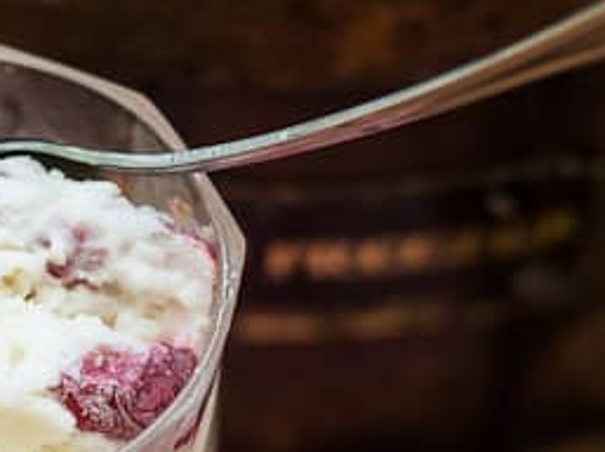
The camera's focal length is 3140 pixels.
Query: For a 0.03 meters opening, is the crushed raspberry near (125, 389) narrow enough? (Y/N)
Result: Y
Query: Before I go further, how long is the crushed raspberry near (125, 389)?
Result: Probably 0.018 meters.
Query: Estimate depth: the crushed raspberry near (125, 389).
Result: I'd say 0.405 meters.
